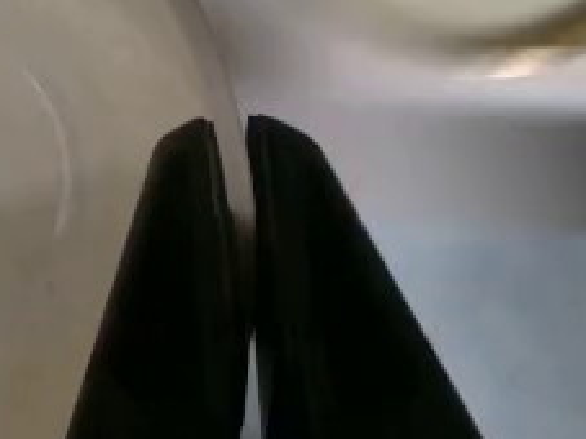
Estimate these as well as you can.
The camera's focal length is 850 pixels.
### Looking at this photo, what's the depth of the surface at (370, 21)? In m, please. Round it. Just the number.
0.26

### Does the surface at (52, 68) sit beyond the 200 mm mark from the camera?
Nope.

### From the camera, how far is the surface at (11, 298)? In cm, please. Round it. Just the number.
17

